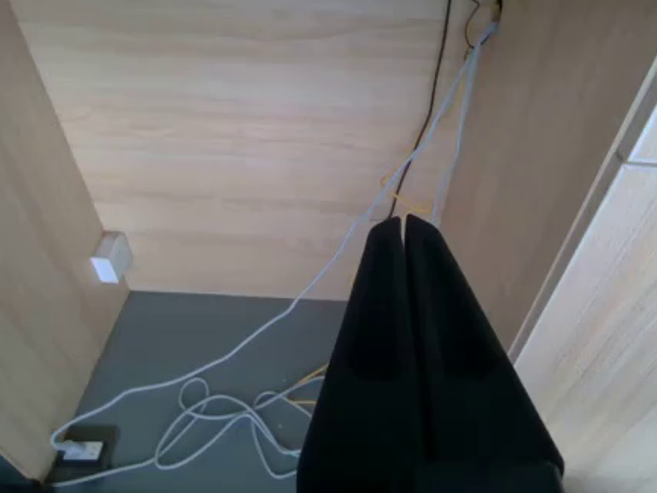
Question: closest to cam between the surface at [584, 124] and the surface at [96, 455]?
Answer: the surface at [584, 124]

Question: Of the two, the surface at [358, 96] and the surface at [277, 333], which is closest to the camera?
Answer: the surface at [358, 96]

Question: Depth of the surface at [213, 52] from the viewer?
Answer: ~0.835 m

